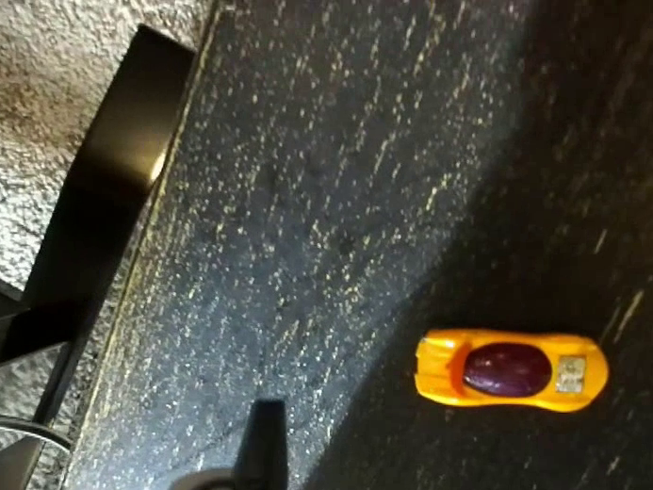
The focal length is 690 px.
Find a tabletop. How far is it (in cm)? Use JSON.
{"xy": [302, 186], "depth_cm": 28.0}
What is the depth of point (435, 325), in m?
0.285
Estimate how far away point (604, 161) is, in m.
0.263
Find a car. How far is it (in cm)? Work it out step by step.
Location: (511, 370)
Edges: (416, 365), (608, 375)
Size in the image = √((608 - 416)² + (375 - 365)²) = 192 px
True size ≈ 7.4 cm
Distance from the camera = focal length × true size / size in the image = 690 × 7.4 / 192 = 26.6 cm
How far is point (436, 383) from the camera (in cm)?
26.8
